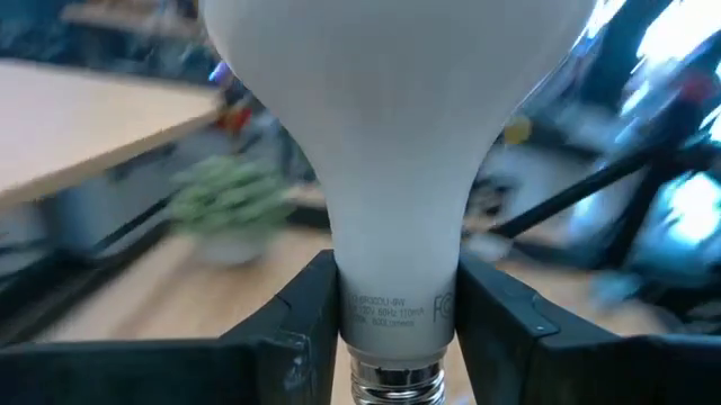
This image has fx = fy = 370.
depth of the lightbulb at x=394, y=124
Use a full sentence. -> The z-distance from the camera to the lightbulb at x=394, y=124 is 0.071 m.
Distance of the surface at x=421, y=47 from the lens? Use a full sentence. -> The camera sees the surface at x=421, y=47 at a depth of 0.062 m.
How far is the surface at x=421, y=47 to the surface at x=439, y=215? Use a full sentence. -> Taking depth into account, the surface at x=421, y=47 and the surface at x=439, y=215 are 0.037 m apart.
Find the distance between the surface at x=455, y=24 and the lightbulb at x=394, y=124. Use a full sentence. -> The direct distance between the surface at x=455, y=24 and the lightbulb at x=394, y=124 works out to 0.020 m.
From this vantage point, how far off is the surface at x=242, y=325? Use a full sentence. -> Looking through the camera, the surface at x=242, y=325 is about 0.063 m away.
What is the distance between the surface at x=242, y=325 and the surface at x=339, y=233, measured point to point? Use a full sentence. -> The distance of the surface at x=242, y=325 from the surface at x=339, y=233 is about 0.033 m.
